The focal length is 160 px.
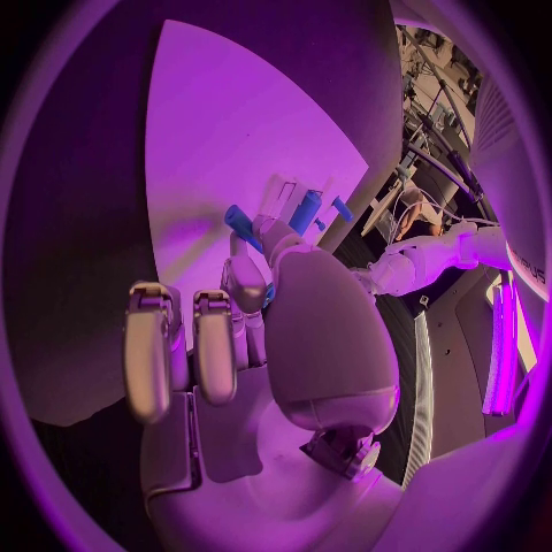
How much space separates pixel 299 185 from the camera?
150 millimetres

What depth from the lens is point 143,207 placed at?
0.077 metres

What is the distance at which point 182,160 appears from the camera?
7.4cm

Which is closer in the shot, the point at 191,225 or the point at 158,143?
the point at 158,143

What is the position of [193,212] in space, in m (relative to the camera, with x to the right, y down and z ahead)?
(-0.060, -0.039, 0.105)

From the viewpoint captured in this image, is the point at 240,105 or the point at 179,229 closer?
the point at 240,105

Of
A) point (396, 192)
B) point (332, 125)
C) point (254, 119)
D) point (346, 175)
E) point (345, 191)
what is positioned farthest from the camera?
point (396, 192)

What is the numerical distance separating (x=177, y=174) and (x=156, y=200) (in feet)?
0.063

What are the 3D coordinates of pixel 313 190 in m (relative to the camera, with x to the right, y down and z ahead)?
(0.048, -0.079, 0.164)

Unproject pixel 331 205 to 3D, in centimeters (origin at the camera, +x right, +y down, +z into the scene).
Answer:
(11.6, -10.9, 27.4)

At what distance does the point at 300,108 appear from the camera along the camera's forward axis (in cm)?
9.8

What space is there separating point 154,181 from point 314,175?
174 mm

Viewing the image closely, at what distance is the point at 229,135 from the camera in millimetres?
83

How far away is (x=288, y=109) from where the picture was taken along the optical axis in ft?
0.304

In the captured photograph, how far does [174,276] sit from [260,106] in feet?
0.455

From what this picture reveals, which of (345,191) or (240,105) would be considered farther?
(345,191)

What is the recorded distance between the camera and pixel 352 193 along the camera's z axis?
12.94 inches

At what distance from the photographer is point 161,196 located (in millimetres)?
79

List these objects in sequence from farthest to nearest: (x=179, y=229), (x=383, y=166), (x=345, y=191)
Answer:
1. (x=383, y=166)
2. (x=345, y=191)
3. (x=179, y=229)

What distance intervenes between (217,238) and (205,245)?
0.045 feet

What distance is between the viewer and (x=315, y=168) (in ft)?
0.551

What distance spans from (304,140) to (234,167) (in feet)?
0.246

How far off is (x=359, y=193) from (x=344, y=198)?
116 mm
